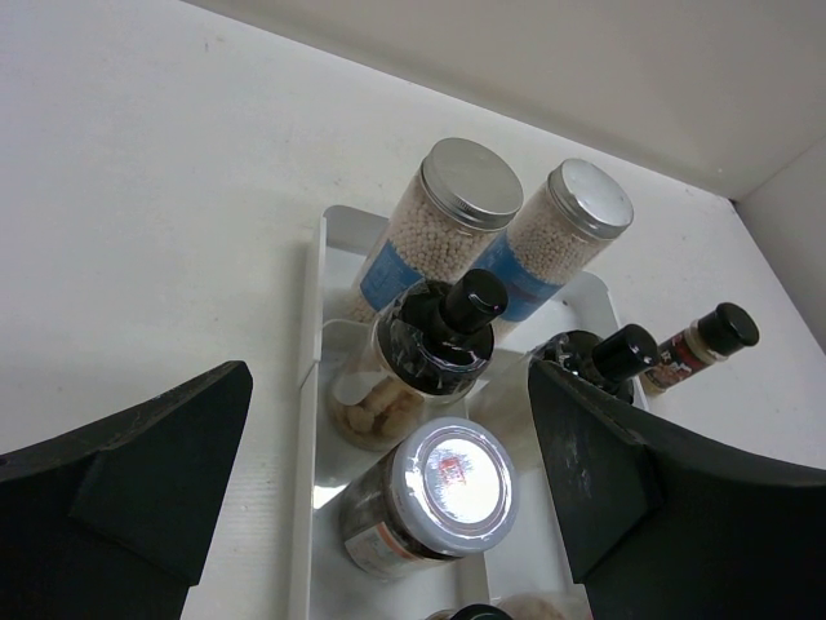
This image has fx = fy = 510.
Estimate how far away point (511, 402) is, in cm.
30.3
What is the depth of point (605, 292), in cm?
45.4
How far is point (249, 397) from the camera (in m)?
0.15
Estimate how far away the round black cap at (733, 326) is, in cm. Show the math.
Real size ~ 4.3 cm
Opposite edges: (708, 346), (749, 315)
Size in the image = sqrt((749 - 708)**2 + (346 - 315)**2) = 51 px
Depth = focal length * real size / size in the image = 510 * 4.3 / 51 = 43.0 cm
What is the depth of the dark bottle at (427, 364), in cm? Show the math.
Real size ~ 5.9 cm
Opposite edges: (378, 315), (460, 397)
Size in the image = sqrt((460 - 378)**2 + (397 - 315)**2) = 116 px
Depth = focal length * real size / size in the image = 510 * 5.9 / 116 = 25.9 cm
